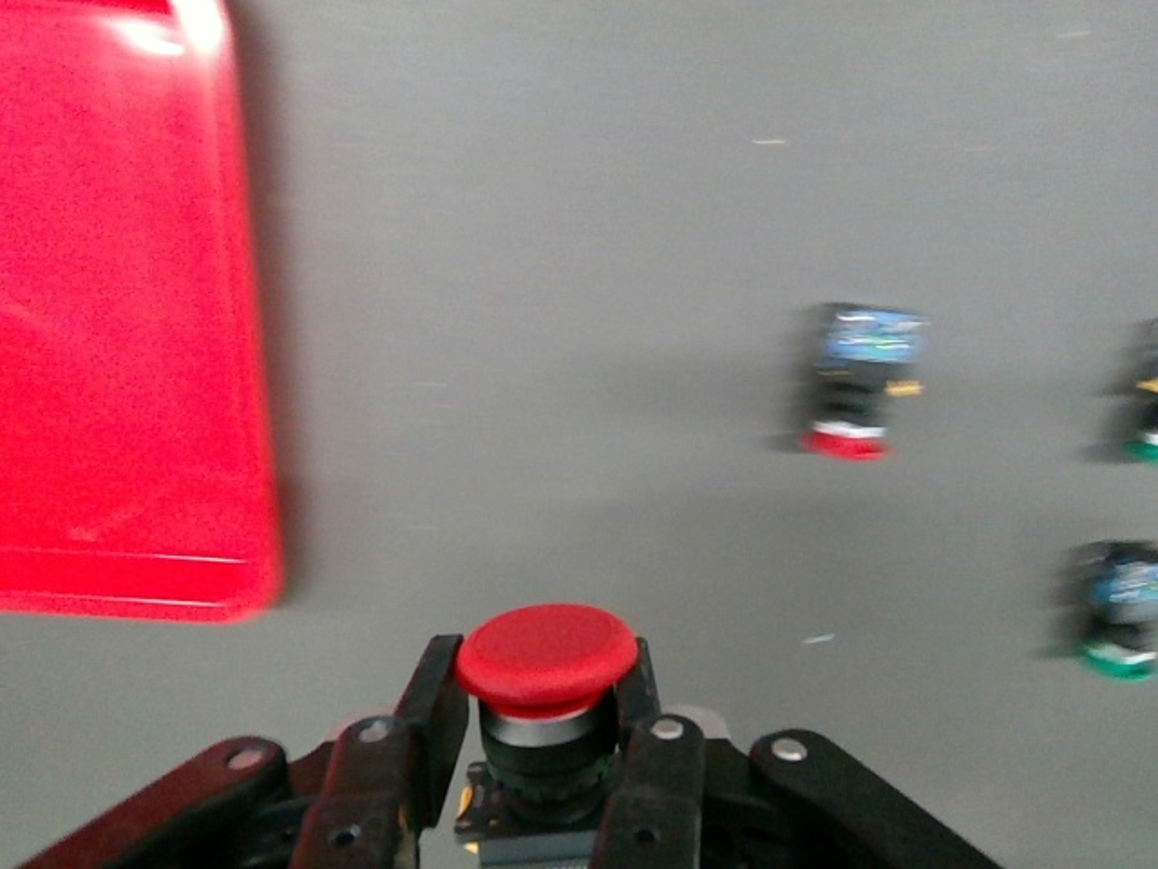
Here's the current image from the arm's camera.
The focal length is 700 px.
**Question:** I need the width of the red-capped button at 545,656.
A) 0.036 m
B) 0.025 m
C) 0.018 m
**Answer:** A

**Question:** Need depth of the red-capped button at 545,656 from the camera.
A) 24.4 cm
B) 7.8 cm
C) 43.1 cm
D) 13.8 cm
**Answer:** D

